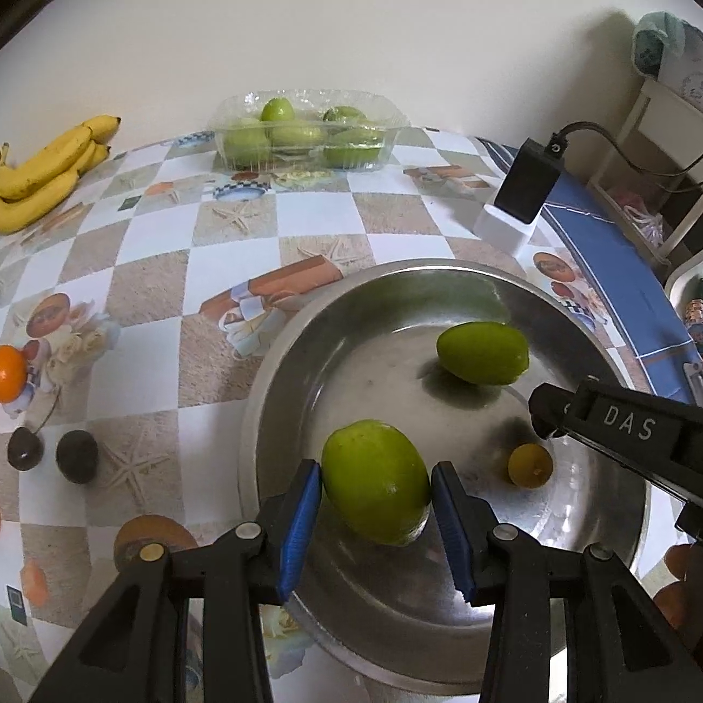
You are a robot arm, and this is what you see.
If I'm looking into the lens and want the green fruit seen at (373, 472) moved next to the small tan round fruit seen at (530, 462), do I move it to my left or right?
Answer: left
Facing the camera, which way do I nudge the green fruit seen at (373, 472) so it gets nearer the small tan round fruit seen at (530, 462), my left or right?
Answer: left
